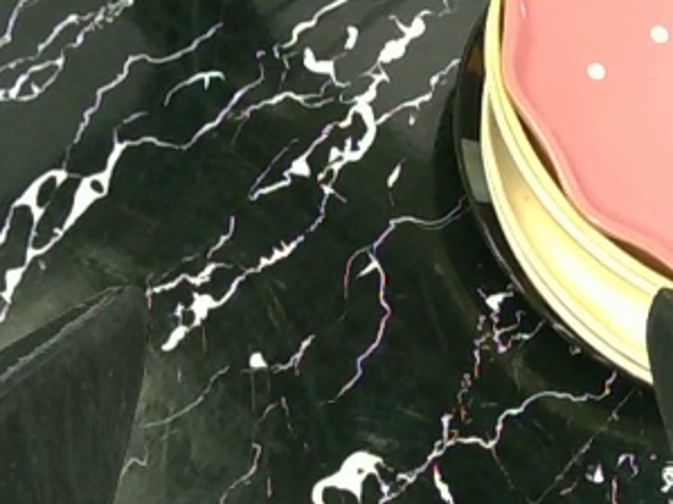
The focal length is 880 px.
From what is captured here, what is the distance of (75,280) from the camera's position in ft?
1.156

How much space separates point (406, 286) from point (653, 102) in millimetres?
120

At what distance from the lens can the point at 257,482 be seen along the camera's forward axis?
33.2cm

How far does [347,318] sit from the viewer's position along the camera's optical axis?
0.352 metres

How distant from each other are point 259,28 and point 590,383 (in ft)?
0.682

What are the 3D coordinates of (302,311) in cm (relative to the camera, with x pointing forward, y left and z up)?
(35.2, 1.3, -2.3)

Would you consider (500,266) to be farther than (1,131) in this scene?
No

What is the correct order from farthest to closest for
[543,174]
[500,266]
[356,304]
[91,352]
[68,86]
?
1. [68,86]
2. [356,304]
3. [500,266]
4. [543,174]
5. [91,352]

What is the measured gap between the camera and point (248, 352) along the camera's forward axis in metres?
0.346

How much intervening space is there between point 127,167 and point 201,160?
30 mm

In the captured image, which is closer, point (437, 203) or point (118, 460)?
point (118, 460)

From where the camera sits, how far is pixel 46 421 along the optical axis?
11.2 cm

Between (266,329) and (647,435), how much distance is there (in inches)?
6.10

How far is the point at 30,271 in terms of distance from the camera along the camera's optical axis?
353 mm

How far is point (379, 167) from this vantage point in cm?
37.2

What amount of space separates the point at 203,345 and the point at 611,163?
16.7 cm

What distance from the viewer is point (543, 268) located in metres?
0.306

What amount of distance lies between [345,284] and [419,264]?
0.103 ft

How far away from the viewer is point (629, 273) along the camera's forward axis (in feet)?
0.923

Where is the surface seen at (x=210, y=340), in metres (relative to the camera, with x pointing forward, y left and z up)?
(0.347, 0.048, -0.034)

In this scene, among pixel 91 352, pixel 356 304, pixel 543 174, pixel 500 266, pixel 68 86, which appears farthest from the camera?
pixel 68 86

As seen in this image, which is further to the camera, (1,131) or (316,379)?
(1,131)

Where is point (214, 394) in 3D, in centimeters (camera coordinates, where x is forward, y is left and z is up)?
(34.1, 4.5, -5.3)
